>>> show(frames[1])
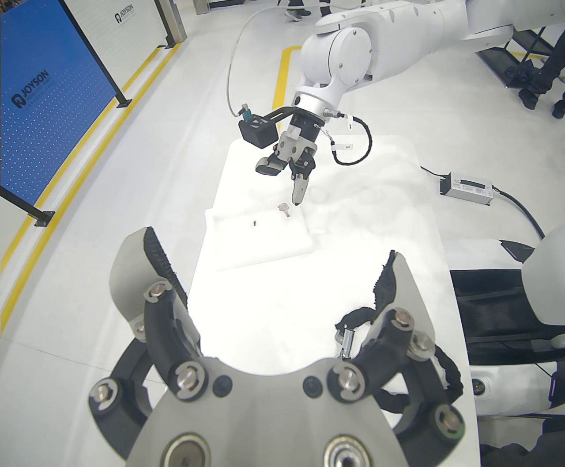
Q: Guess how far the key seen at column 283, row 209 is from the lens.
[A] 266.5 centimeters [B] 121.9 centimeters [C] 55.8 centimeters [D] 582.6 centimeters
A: [C]
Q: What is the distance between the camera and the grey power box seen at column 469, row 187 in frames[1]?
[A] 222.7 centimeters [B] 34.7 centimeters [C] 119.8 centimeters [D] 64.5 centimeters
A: [C]
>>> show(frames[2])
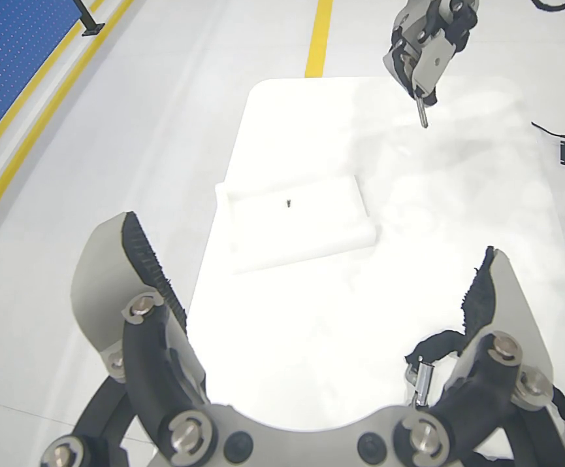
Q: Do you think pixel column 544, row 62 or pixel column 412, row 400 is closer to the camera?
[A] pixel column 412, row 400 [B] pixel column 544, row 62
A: [A]
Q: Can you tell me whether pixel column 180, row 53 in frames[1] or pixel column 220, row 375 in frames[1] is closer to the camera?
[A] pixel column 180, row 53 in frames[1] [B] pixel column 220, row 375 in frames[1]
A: [B]
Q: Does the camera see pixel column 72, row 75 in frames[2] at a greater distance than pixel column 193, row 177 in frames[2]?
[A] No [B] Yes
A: [B]
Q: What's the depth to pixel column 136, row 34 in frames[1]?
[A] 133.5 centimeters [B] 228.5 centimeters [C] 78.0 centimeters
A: [B]
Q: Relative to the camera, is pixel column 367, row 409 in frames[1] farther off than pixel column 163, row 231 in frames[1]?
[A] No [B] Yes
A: [A]
